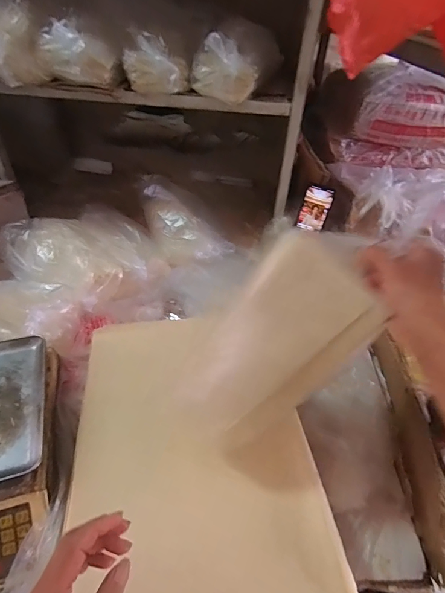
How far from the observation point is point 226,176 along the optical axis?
1278mm

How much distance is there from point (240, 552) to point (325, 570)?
0.101 m

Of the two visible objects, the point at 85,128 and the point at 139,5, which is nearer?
the point at 139,5

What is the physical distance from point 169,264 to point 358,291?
581 mm

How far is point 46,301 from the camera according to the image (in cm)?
62.8

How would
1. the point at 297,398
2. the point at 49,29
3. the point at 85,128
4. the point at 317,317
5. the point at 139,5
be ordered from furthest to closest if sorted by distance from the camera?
the point at 85,128 → the point at 139,5 → the point at 49,29 → the point at 297,398 → the point at 317,317

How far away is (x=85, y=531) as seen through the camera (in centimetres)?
28.1

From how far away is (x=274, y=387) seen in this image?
37.7cm

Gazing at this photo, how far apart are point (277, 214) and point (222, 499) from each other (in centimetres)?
66.6

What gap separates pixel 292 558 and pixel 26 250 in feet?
2.419

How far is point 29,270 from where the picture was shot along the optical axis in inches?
28.85

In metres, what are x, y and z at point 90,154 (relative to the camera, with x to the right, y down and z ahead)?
(-0.452, -0.484, 1.194)

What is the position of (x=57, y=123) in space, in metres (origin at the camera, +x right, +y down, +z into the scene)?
(-0.527, -0.552, 1.114)

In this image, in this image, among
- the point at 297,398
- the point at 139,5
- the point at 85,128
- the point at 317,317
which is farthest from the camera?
the point at 85,128

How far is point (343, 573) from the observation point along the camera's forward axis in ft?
1.301

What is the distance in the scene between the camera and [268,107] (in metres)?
0.752

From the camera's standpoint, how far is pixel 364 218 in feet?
2.698

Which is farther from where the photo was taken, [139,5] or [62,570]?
[139,5]

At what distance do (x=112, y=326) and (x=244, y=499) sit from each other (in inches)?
14.86

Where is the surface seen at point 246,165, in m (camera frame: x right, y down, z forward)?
(0.086, -0.468, 1.245)

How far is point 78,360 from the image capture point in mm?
683

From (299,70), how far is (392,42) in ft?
1.808

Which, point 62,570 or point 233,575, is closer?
point 62,570
